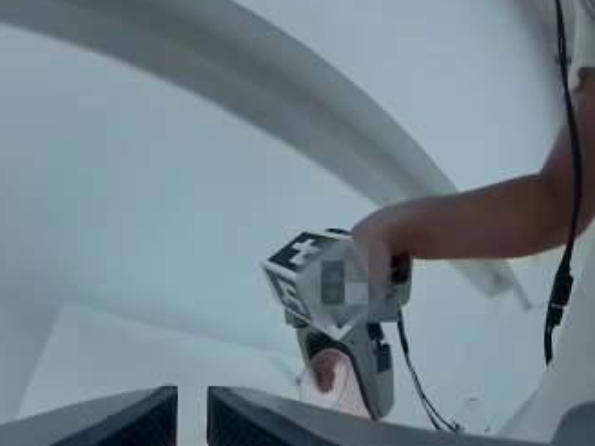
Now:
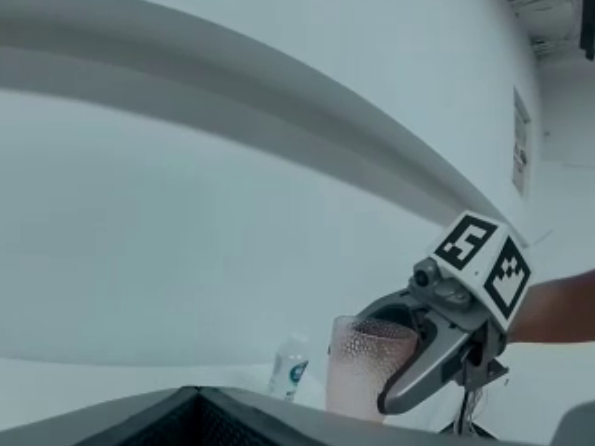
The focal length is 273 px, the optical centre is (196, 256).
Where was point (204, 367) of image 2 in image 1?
[244, 346]
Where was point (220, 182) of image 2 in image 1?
[294, 194]
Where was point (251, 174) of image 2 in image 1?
[319, 194]
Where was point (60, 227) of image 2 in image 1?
[160, 202]
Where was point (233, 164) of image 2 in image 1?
[307, 182]
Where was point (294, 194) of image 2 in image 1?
[347, 217]
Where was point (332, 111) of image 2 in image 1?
[392, 155]
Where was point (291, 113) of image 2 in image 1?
[359, 149]
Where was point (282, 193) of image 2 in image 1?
[338, 214]
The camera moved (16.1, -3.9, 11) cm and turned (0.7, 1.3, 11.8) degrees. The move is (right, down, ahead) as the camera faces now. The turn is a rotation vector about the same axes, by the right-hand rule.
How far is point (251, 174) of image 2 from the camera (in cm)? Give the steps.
Match in image 1: (319, 194)
Lens distortion: too large to triangulate
Depth by eye ≈ 64.2 cm
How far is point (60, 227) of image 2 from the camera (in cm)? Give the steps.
Match in image 1: (160, 202)
Lens distortion: too large to triangulate
Depth by eye ≈ 54.1 cm
